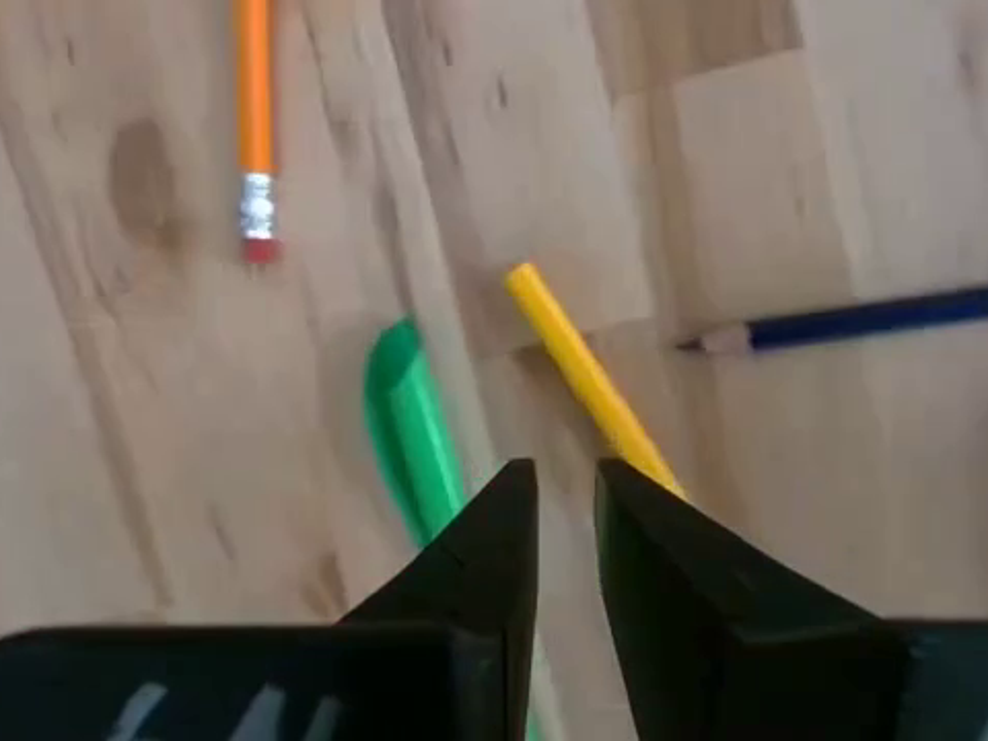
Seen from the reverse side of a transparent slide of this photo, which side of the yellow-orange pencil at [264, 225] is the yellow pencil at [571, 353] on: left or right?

left

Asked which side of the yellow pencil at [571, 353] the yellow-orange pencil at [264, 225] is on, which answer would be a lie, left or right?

right

